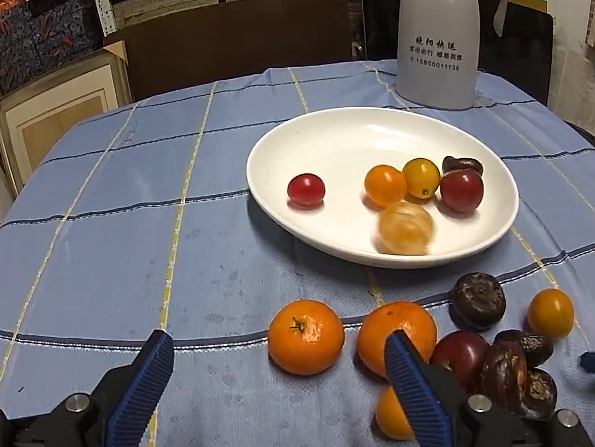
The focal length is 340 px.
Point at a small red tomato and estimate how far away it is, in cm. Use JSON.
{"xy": [305, 191], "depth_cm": 27.3}
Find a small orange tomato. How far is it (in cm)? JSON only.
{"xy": [384, 181], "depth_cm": 26.8}
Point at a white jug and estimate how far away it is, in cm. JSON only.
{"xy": [439, 24], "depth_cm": 36.3}
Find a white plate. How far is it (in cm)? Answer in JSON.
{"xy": [335, 145], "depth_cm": 36.2}
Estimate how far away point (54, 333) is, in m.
0.229
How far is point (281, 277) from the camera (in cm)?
25.2
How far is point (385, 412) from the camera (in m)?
0.149
